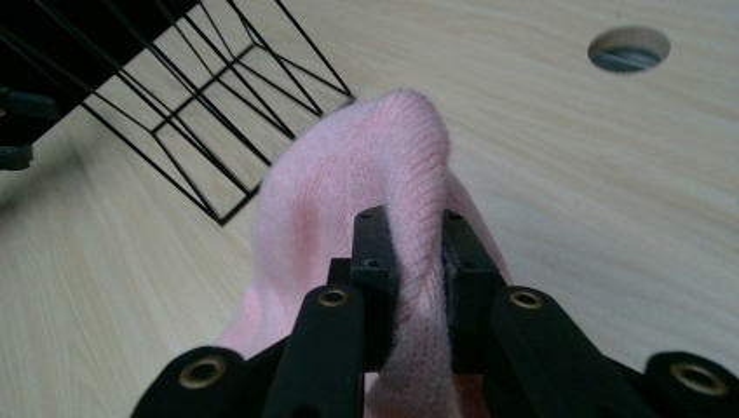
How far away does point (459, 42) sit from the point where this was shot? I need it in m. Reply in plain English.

The distance from the camera to point (459, 42) is 0.332 m.

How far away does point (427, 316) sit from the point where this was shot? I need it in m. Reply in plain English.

The distance from the camera to point (427, 316) is 0.077 m.

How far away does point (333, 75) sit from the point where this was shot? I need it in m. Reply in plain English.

The distance from the camera to point (333, 75) is 0.365 m.

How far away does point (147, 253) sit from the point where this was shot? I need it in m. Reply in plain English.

The distance from the camera to point (147, 253) is 0.330 m.

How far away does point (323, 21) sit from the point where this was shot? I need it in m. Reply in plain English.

The distance from the camera to point (323, 21) is 0.421 m.

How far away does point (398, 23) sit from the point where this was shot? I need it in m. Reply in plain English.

The distance from the camera to point (398, 23) is 0.375 m.

